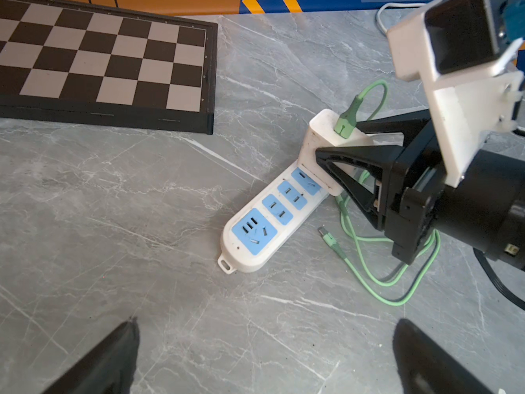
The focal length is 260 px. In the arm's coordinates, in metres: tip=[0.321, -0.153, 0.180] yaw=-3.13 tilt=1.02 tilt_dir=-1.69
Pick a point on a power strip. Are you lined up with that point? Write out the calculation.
Power strip: pixel (255, 232)
Spot straight below the gripper: (230, 346)
Gap right in the image ≈ 0.016 m
Gap up in the image ≈ 0.089 m
Image right, in the arm's axes = (cos(yaw), sin(yaw)) = (cos(-3.13), sin(-3.13)) = (-1.000, -0.012)
Image up, in the arm's axes = (-sin(yaw), cos(yaw)) = (0.012, -1.000)
Move = gap right × image right + gap up × image up = 0.016 × (-1.000, -0.012) + 0.089 × (0.012, -1.000) = (-0.015, -0.089) m
Target = tip + move = (0.321, -0.153) + (-0.015, -0.089) = (0.306, -0.242) m
Distance to move = √((-0.015)² + (-0.089)²) = 0.090 m
Lined up (within 0.02 m)? 0.090 ≥ 0.02, so no
